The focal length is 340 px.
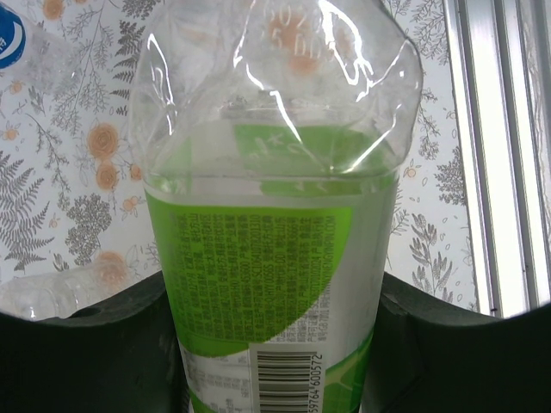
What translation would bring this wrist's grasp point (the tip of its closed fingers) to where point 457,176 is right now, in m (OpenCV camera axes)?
(0.170, -0.047, 0.161)

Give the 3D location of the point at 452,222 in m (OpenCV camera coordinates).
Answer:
(0.167, 0.014, 0.311)

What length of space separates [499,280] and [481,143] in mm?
127

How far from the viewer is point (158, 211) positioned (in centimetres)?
6.6

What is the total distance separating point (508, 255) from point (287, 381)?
30.8 centimetres

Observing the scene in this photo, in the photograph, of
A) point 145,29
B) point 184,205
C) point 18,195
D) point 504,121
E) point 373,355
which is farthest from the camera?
point 18,195

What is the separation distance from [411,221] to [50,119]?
422 mm

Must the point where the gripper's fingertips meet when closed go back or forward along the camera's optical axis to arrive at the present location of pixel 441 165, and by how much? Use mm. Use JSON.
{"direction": "forward", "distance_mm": 163}

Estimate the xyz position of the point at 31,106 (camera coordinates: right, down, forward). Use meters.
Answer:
(-0.292, -0.123, 0.405)

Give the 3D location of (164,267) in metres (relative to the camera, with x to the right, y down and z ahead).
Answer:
(-0.024, 0.014, 0.076)

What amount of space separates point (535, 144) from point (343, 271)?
1.069 feet

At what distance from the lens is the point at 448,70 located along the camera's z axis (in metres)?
0.31

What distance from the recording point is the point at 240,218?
62 mm

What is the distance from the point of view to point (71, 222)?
395mm

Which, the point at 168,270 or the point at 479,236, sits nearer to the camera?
the point at 168,270

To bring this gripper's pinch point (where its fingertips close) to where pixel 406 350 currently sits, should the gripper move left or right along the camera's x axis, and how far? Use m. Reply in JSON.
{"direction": "right", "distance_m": 0.025}

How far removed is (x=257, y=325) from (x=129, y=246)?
0.35 metres

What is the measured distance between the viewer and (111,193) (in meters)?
0.38

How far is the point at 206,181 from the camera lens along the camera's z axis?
0.06 m

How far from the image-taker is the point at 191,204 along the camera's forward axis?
62 mm

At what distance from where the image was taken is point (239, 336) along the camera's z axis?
7.3 centimetres

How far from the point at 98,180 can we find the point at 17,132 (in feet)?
0.42

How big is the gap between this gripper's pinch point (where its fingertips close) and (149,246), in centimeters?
26.5

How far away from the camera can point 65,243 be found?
39.6 cm

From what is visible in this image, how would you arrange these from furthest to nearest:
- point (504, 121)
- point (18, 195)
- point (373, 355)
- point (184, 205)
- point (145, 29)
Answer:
1. point (18, 195)
2. point (145, 29)
3. point (504, 121)
4. point (373, 355)
5. point (184, 205)

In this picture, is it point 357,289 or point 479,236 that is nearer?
point 357,289

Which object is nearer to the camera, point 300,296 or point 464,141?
point 300,296
